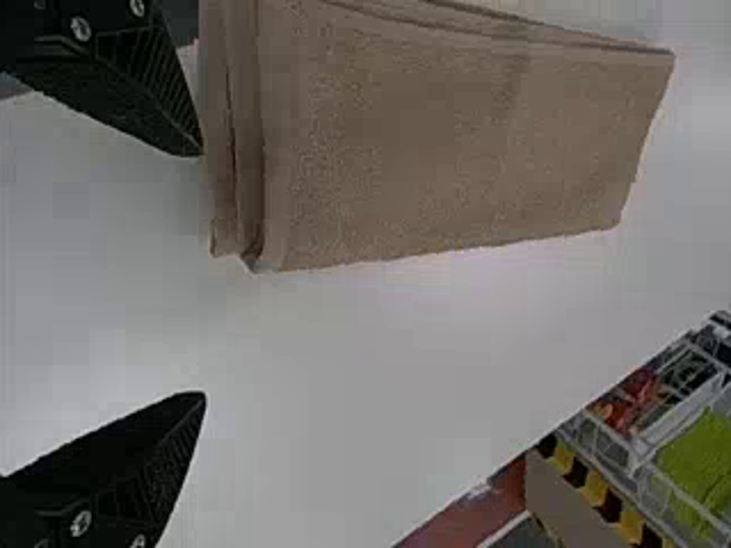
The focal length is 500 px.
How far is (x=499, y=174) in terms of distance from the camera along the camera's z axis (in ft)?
1.254

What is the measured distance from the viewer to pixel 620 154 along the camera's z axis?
43.7 centimetres

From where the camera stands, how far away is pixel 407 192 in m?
0.351

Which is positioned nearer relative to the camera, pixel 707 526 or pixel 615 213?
pixel 615 213

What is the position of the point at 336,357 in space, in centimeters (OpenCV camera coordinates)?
(-2.3, 7.1, 42.7)

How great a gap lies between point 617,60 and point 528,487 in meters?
2.743

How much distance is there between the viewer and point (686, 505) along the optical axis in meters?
1.442

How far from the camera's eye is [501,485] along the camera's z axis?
2.640m

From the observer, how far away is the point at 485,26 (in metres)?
0.326

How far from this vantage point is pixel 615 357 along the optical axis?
2.225 ft

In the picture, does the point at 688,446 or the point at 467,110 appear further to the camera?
the point at 688,446

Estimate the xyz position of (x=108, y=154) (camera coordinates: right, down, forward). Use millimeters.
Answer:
(-139, -65, 277)

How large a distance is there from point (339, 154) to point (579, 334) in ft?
1.425

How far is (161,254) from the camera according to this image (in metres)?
0.316

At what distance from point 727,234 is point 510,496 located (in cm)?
247.9

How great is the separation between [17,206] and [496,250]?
36.1cm

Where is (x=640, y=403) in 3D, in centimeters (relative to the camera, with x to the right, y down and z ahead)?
(97.1, 45.5, 167.9)

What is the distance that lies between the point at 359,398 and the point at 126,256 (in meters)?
0.244

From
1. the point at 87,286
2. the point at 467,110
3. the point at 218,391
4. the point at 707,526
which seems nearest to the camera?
the point at 87,286

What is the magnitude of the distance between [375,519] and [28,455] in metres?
0.368

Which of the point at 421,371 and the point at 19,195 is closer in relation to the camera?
the point at 19,195

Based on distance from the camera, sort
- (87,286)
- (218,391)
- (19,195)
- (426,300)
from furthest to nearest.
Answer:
(426,300) → (218,391) → (87,286) → (19,195)

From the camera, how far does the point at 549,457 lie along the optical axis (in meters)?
2.301
